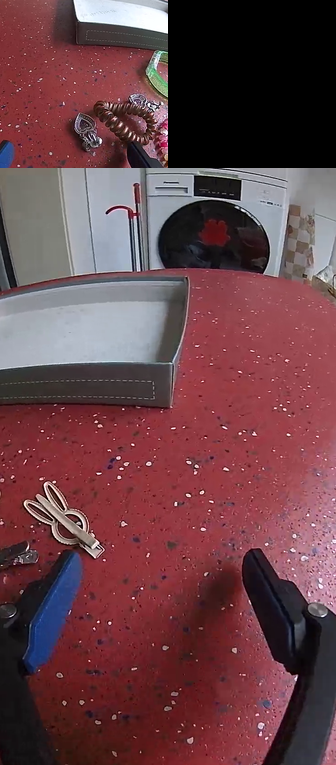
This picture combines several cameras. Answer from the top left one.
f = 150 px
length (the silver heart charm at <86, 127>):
33 millimeters
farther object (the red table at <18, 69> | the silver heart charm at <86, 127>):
the red table
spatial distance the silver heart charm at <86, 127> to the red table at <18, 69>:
106 millimeters
